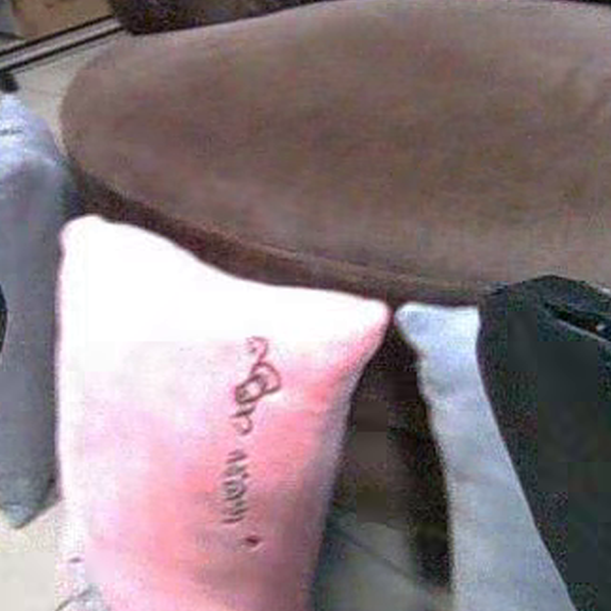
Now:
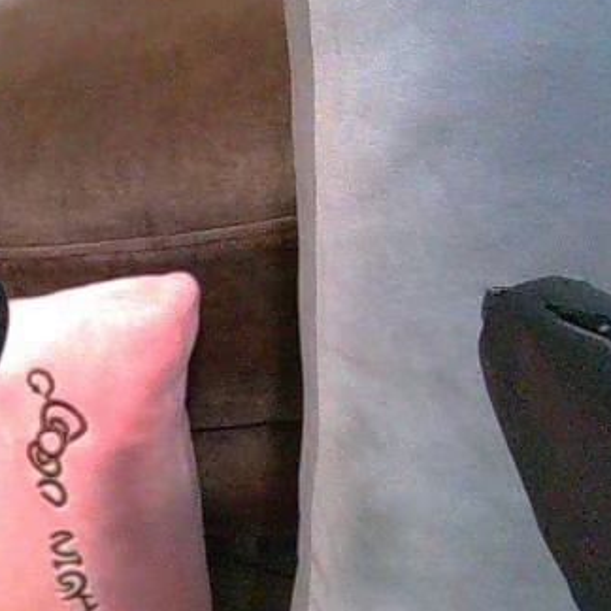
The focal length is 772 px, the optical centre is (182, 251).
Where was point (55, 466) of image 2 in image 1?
[250, 406]
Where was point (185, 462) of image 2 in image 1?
[337, 436]
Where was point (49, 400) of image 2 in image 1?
[261, 361]
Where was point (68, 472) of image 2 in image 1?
[258, 413]
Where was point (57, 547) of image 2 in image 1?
[232, 462]
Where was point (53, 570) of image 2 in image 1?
[224, 477]
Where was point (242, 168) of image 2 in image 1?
[446, 237]
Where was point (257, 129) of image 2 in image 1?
[467, 210]
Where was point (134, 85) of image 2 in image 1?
[381, 146]
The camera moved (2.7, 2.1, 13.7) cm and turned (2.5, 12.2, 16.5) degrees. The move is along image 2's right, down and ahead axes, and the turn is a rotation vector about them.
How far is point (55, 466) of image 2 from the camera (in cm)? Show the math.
Match in image 1: (250, 406)
Lens distortion: small
Corrected for the turn = (250, 406) rotated by (-2.5, -12.2, -16.5) degrees = (134, 438)
Parallax in x = 134 - 55 = 79 px
Pixels from centre = 134 - 182 = -48 px
Depth = (focal length · move right - pixels from centre · move ahead) / parallax = (772 · 2.7 - (-48) · 13.7) / 79 = (2084.4 - (-657.6)) / 79 = 2742 / 79 = 34.7 cm
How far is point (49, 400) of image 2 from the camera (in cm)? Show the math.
Match in image 1: (261, 361)
Lens distortion: small
Corrected for the turn = (261, 361) rotated by (-2.5, -12.2, -16.5) degrees = (131, 391)
Parallax in x = 131 - 49 = 82 px
Pixels from centre = 131 - 182 = -51 px
Depth = (focal length · move right - pixels from centre · move ahead) / parallax = (772 · 2.7 - (-51) · 13.7) / 82 = (2084.4 - (-698.7)) / 82 = 2783.1 / 82 = 33.9 cm
